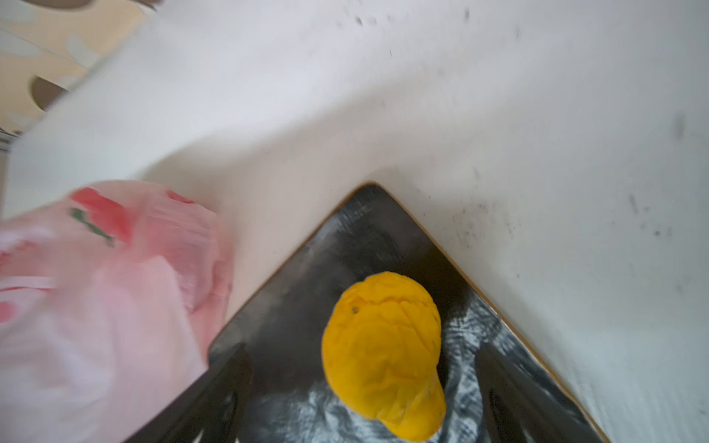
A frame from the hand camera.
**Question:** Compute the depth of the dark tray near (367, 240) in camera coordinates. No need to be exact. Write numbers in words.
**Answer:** one hundred seventy-one millimetres

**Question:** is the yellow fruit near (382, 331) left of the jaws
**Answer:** no

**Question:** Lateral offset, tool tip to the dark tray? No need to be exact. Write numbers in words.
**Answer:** six millimetres right

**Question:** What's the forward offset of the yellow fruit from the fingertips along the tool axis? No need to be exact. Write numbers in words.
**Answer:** fifteen millimetres

